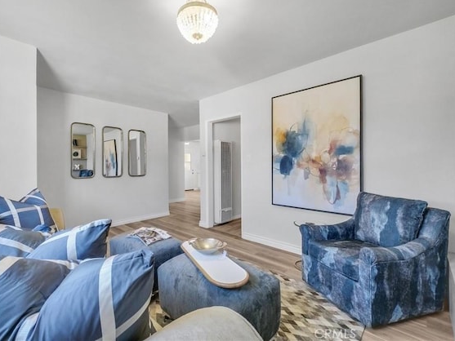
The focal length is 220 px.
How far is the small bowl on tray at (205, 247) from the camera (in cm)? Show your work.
Endpoints: (188, 243), (226, 243)
True span ≈ 30.4 cm
Span in pixels = 226 - 188 = 38 px
Distance = focal length × true span / span in pixels = 220 × 30.4 / 38 = 176.0 cm
